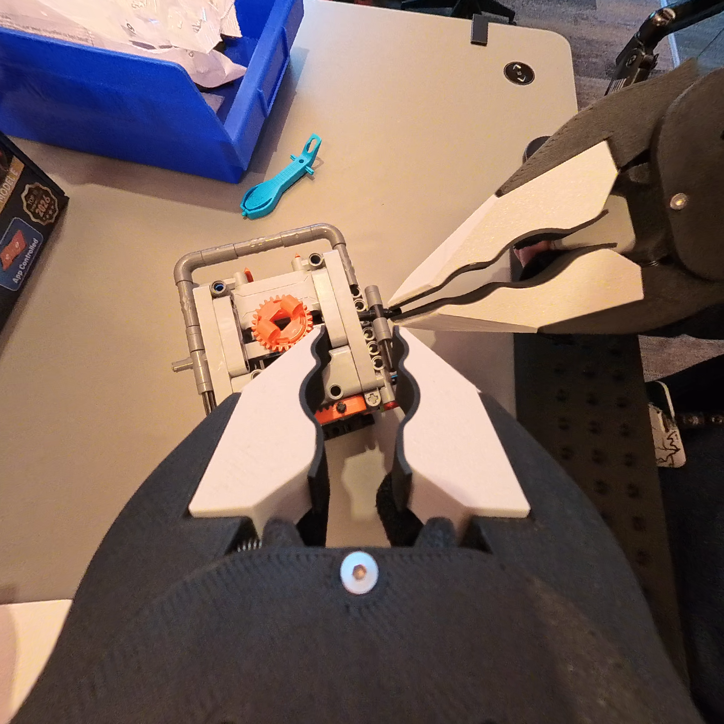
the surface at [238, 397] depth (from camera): 0.091 m.
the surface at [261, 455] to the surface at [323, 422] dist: 0.066 m.
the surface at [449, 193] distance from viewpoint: 0.297 m.
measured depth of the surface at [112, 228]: 0.268 m.
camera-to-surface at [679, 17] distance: 0.292 m.
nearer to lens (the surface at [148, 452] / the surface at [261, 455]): The surface at [261, 455].
